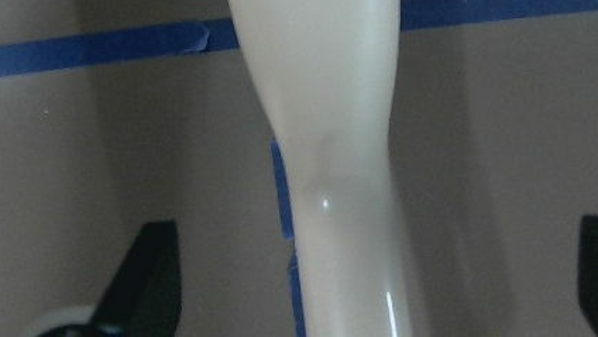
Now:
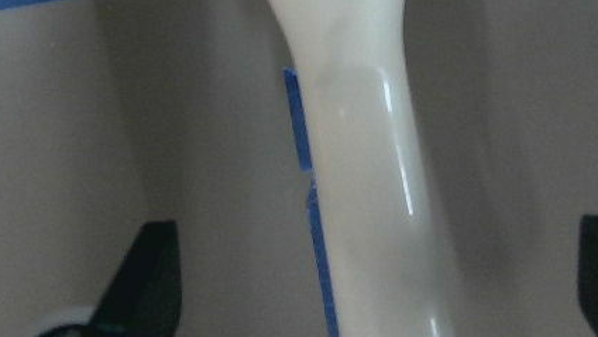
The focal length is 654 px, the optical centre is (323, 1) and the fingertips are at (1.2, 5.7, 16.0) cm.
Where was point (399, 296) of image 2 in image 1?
out of view
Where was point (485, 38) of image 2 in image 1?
[466, 119]
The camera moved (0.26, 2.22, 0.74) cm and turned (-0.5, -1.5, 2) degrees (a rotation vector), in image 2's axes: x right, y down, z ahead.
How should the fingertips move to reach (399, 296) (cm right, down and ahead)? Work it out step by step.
In image 1: out of view, so can't triangulate
Depth by eye ≈ 14.2 cm
Right of the camera = (x - centre x) · depth / focal length = (399 - 323) · 14.2 / 654 = 1.7 cm
Down from the camera = (y - centre y) · depth / focal length = (296 - 1) · 14.2 / 654 = 6.4 cm
Offset = (right, down, depth) - fingertips = (1.7, 6.4, 14.2) - (1.2, 5.7, 16.0) = (0.5, 0.7, -1.8) cm
Would closing now pinch that exact spot? yes
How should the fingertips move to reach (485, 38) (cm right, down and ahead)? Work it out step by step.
In image 1: (466, 119)
Lens distortion: small
Corrected for the turn = (466, 119) rotated by (0.5, 1.5, -2) degrees = (488, 108)
Disparity in y = 108 - 38 = 70 px
Pixels from centre = 108 - 1 = 107 px
Depth = (focal length · move down - pixels from centre · move ahead) / disparity = (654 · 2.22 - 107 · 0.74) / 70 = (1451.88 - 79.18) / 70 = 1372.7 / 70 = 19.6 cm
Right of the camera = (x - centre x) · depth / focal length = (485 - 323) · 19.6 / 654 = 4.9 cm
Down from the camera = (y - centre y) · depth / focal length = (38 - 1) · 19.6 / 654 = 1.1 cm
Offset = (right, down, depth) - fingertips = (4.9, 1.1, 19.6) - (1.2, 5.7, 16.0) = (3.7, -4.6, 3.6) cm
Would closing now pinch that exact spot? no
